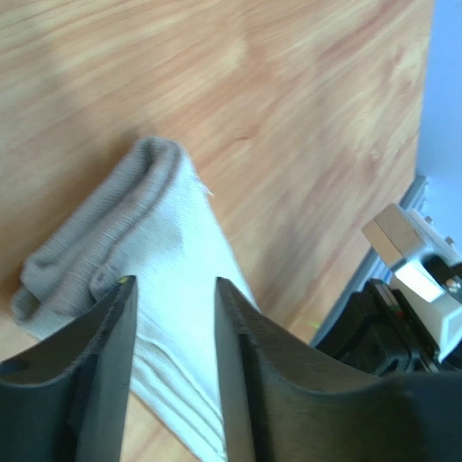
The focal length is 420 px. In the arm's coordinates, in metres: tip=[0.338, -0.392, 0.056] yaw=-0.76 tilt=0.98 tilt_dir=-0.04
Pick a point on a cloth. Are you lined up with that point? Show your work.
Cloth: pixel (142, 231)
Spot straight below the gripper: (132, 271)
Offset right in the picture ≈ 0.004 m
Offset up in the picture ≈ 0.015 m
Picture right, in the arm's axes = (cos(yaw), sin(yaw)) = (cos(-0.76), sin(-0.76)) = (0.725, -0.689)
Picture up, in the arm's axes = (-sin(yaw), cos(yaw)) = (0.689, 0.725)
Move = offset right × picture right + offset up × picture up = 0.004 × (0.725, -0.689) + 0.015 × (0.689, 0.725) = (0.013, 0.008) m
Goal = tip + move = (0.338, -0.392) + (0.013, 0.008) = (0.351, -0.384) m
Length of the move = √(0.013² + 0.008²) = 0.015 m
Lined up (within 0.02 m)? 0.015 < 0.02, so yes
